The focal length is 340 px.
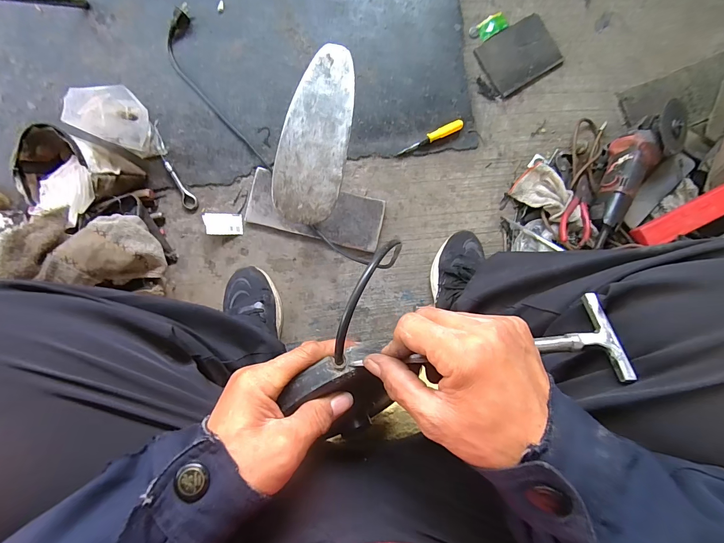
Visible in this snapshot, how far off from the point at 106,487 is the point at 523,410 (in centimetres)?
24.4

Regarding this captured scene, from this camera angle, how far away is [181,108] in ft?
1.881

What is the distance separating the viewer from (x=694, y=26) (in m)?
0.635

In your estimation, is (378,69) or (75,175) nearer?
(75,175)

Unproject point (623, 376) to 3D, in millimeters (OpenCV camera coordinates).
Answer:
(182, 73, 235)

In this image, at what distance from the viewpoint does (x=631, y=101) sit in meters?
0.641

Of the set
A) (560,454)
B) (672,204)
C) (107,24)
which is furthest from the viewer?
(672,204)

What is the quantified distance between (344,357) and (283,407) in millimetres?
56

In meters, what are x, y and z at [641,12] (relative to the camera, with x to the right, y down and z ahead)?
(0.523, -0.486, 0.634)

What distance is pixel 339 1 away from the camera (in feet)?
1.940

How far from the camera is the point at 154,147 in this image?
22.21 inches

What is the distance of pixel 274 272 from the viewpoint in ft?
2.027

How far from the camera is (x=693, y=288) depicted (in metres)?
0.214

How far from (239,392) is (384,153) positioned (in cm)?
51.6

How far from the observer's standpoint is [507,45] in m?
0.621

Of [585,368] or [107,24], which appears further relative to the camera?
[107,24]

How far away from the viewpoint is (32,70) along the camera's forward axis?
544 millimetres

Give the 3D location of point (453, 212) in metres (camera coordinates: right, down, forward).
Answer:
(0.175, -0.114, 0.651)

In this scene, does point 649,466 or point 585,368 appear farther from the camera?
point 585,368

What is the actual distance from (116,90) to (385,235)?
465mm

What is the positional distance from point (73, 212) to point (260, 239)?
26.1cm

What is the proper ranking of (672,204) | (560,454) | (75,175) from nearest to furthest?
(560,454), (75,175), (672,204)

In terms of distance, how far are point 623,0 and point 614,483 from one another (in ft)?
2.751
